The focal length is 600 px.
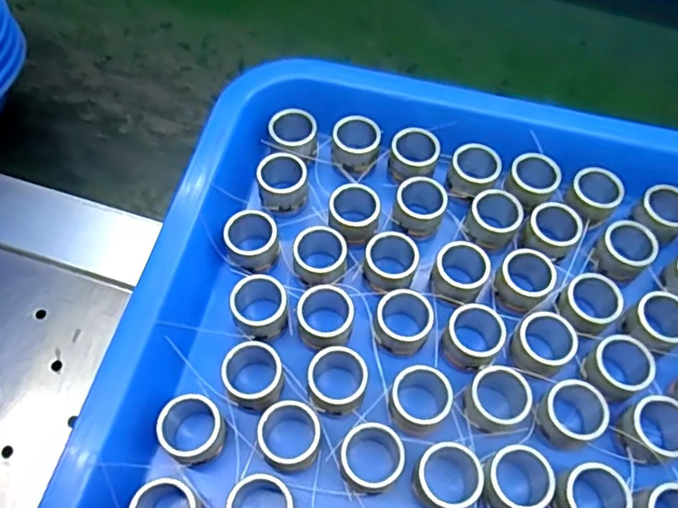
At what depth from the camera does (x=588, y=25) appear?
1.341 ft

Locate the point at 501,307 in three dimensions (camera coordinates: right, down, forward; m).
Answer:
(0.077, 0.025, 0.286)

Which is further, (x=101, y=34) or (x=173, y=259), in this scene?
(x=101, y=34)

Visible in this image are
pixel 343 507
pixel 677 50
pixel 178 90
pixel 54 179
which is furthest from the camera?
pixel 677 50

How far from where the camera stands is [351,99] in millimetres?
320

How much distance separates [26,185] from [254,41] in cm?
16.5

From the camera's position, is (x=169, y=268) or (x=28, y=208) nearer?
(x=169, y=268)

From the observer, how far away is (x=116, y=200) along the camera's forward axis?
329 mm

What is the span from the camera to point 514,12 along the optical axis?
16.21 inches

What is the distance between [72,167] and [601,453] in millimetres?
297

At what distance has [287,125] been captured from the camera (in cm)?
31.8

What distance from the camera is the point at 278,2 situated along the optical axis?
0.407 meters

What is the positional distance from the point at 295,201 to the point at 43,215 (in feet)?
0.434

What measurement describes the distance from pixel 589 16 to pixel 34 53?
1.193 feet

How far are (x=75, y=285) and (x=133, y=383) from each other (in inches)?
3.05

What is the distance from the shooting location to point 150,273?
25.6 cm

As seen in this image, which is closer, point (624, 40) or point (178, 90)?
point (178, 90)

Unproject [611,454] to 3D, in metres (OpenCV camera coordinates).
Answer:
(0.114, 0.084, 0.254)

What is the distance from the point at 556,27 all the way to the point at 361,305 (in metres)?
0.253

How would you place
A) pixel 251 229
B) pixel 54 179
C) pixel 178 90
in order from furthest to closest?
pixel 178 90, pixel 54 179, pixel 251 229

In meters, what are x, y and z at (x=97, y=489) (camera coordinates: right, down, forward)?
(-0.089, 0.086, 0.222)

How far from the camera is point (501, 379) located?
271mm

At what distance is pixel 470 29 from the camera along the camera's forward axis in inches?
15.74
